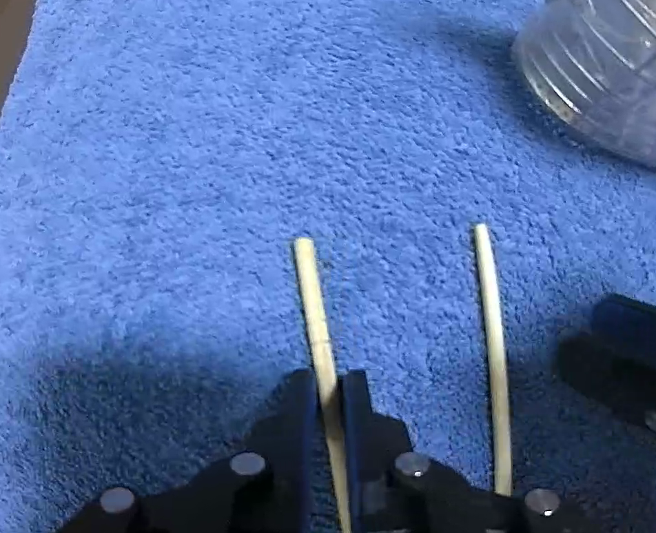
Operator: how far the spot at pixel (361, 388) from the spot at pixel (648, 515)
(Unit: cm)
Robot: 15.8
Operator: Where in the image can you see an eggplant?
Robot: not in view
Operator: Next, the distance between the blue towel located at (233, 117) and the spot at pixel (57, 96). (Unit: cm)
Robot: 7.6
